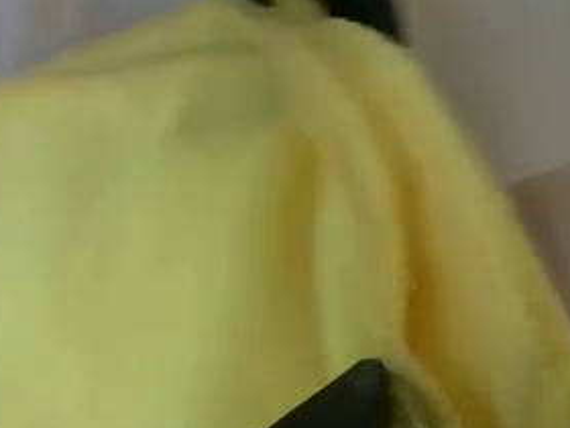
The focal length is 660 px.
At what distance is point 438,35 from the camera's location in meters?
0.14

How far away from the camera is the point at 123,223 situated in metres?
0.17

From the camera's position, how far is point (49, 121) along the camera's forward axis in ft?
0.61

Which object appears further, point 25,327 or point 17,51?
point 17,51

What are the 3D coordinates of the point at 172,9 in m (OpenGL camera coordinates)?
(-0.028, 0.054, -0.190)

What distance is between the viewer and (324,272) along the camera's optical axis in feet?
0.43

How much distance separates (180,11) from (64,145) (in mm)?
44

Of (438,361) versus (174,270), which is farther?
(174,270)

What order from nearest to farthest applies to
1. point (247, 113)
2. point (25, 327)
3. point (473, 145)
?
point (473, 145) < point (247, 113) < point (25, 327)

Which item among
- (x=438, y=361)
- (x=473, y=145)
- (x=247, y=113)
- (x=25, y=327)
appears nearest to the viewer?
(x=438, y=361)

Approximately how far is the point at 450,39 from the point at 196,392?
93 mm

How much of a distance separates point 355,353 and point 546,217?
0.04 metres

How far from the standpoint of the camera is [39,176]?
0.606 feet

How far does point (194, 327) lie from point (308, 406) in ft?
0.22

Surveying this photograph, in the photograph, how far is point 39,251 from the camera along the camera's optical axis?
0.586ft

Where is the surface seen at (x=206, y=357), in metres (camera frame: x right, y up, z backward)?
(-0.016, -0.031, -0.144)

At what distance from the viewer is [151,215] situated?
162mm

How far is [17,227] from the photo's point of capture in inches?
7.27

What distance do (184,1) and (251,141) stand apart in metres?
0.06

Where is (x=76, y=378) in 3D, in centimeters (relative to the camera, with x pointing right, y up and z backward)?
(-4.7, -3.8, -16.3)

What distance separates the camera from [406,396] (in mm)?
108

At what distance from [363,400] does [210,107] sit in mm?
92
